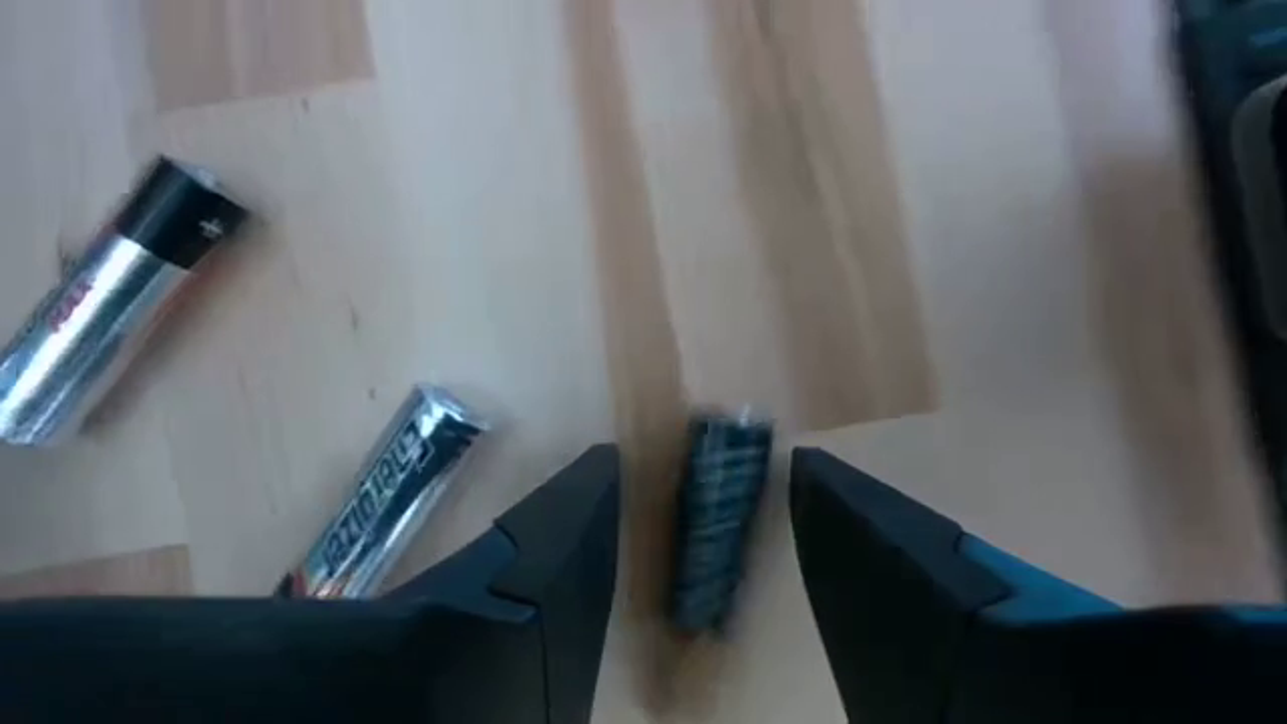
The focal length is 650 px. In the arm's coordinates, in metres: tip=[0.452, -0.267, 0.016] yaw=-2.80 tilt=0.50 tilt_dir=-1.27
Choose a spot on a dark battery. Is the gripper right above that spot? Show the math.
Dark battery: at (716, 527)
Spot straight below the gripper: (709, 482)
Offset right in the picture ~ 0.001 m
Offset up in the picture ~ -0.008 m
Picture right, in the arm's axes = (cos(yaw), sin(yaw)) = (cos(-2.80), sin(-2.80)) = (-0.942, -0.335)
Picture up, in the arm's axes = (-sin(yaw), cos(yaw)) = (0.335, -0.942)
Move = offset right * picture right + offset up * picture up = 0.001 * (-0.942, -0.335) + (-0.008) * (0.335, -0.942) = (-0.004, 0.007) m
Goal = tip + move = (0.452, -0.267) + (-0.004, 0.007) = (0.448, -0.260) m
Length of the move = sqrt((-0.004)**2 + 0.007**2) = 0.008 m
Lined up (within 0.02 m)? 0.008 < 0.02, so yes
